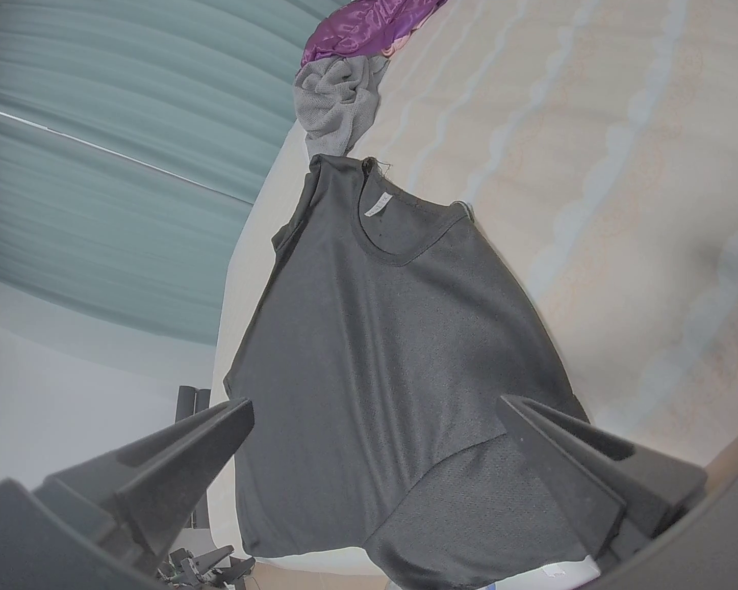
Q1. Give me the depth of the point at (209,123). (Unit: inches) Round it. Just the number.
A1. 48

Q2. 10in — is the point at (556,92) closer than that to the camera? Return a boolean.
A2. True

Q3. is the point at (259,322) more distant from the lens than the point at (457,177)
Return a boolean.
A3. True

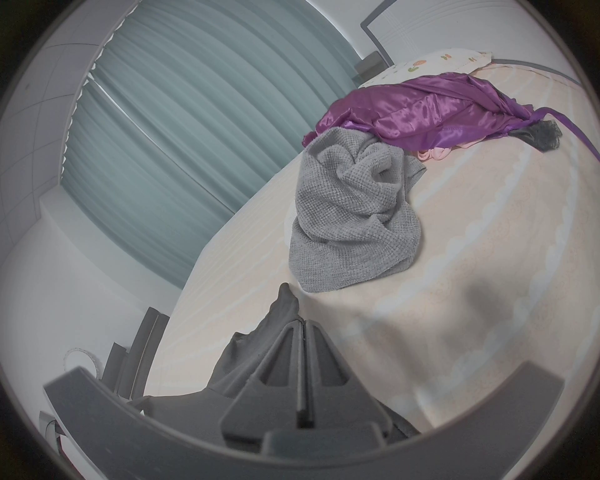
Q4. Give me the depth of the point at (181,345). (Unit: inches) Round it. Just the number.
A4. 15

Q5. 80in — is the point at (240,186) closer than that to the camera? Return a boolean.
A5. True

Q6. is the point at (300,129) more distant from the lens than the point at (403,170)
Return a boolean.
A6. True

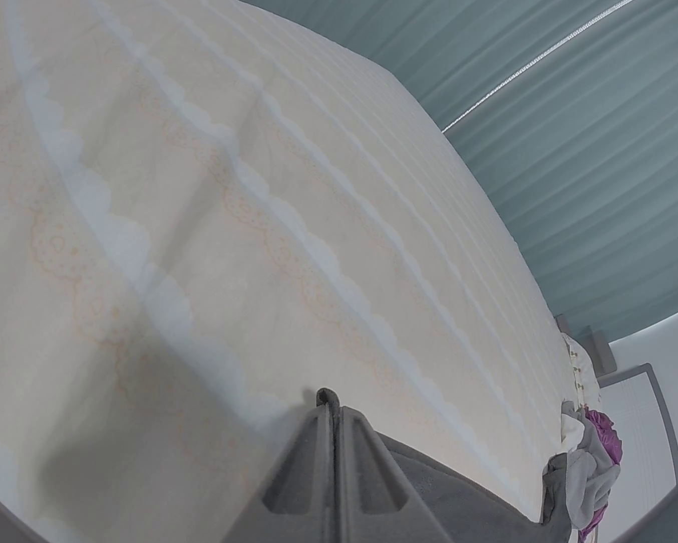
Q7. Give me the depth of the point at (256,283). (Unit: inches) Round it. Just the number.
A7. 4

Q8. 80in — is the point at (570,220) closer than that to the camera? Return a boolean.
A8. True

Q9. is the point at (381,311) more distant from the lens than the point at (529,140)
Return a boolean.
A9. False

